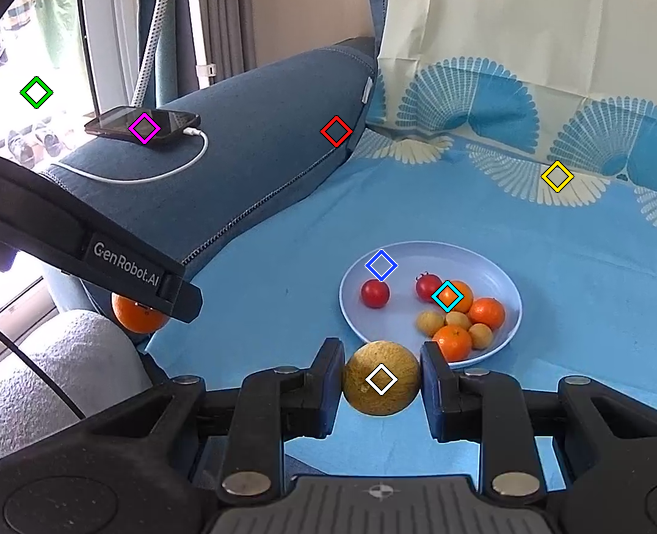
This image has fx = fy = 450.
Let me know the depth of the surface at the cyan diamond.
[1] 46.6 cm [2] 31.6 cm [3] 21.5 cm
1
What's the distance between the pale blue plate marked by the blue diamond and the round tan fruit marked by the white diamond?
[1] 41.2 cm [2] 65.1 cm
1
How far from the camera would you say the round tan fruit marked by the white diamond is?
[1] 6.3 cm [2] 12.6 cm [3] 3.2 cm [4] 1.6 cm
2
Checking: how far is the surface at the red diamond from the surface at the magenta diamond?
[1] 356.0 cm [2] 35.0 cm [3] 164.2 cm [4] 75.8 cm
2
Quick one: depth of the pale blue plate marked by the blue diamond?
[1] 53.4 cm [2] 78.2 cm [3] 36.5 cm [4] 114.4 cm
1
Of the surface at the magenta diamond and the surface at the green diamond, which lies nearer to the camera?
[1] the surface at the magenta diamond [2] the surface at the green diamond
1
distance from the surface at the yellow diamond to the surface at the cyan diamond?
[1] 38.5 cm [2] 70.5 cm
1
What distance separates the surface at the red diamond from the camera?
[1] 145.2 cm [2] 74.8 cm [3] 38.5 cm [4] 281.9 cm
2
